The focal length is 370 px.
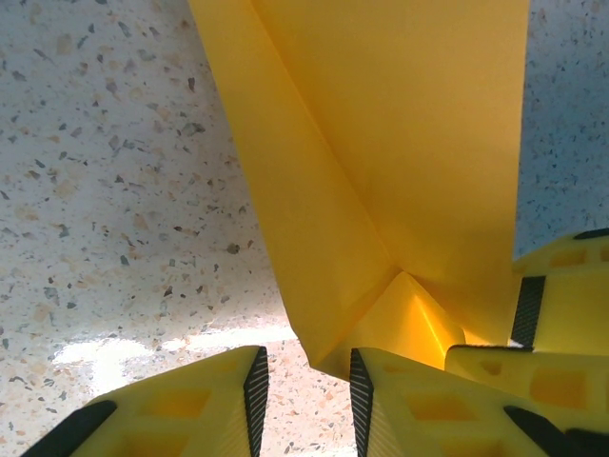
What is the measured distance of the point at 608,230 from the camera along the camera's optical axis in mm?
116

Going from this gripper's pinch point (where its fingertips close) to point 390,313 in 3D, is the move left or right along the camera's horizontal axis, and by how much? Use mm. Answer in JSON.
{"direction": "right", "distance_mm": 25}

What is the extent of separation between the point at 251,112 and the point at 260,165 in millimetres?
14

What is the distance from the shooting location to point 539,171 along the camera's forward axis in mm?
141

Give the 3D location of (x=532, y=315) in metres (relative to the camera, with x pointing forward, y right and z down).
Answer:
(0.112, 0.070, 0.027)

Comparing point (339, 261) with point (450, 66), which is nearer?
point (450, 66)

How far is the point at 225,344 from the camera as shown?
0.119 m

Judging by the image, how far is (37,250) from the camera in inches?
3.89

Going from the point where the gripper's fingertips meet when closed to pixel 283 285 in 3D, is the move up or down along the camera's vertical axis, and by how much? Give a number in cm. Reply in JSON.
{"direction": "up", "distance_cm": 2.0}

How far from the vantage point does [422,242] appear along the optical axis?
0.357 ft

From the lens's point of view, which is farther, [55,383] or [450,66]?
[55,383]

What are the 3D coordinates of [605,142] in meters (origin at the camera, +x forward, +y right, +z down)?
(0.147, 0.121, -0.034)

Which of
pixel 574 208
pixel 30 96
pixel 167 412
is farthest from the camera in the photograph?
pixel 574 208

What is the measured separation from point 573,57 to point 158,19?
0.468ft

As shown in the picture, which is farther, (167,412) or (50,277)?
(50,277)

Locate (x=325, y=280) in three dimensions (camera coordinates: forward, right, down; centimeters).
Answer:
(10.0, 0.6, 1.4)

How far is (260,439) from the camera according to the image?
86 mm

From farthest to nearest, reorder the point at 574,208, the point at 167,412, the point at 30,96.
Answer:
the point at 574,208, the point at 30,96, the point at 167,412

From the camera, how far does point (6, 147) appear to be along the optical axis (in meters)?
0.092

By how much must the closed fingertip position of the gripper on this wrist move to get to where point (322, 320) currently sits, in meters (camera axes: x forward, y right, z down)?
(0.004, 0.003, -0.010)

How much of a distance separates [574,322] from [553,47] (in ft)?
0.316

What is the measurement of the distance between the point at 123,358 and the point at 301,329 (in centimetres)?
5.8

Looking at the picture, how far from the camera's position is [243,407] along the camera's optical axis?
0.065 meters

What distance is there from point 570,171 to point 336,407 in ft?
0.423

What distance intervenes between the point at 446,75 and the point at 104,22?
0.085 m

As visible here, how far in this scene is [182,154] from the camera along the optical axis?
0.342 ft

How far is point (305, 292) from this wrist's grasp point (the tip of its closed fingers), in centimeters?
1.8
